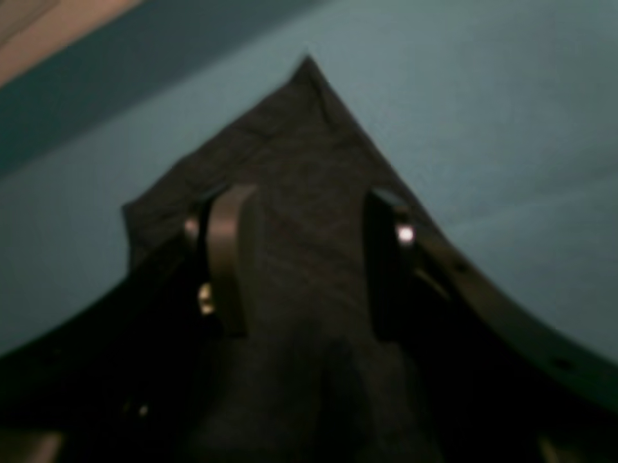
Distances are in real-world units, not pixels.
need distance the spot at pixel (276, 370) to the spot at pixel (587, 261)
I'd say 161 millimetres.
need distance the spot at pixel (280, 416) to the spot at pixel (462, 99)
I'd say 197 millimetres.
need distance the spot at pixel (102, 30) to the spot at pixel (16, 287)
I'd say 228 millimetres.
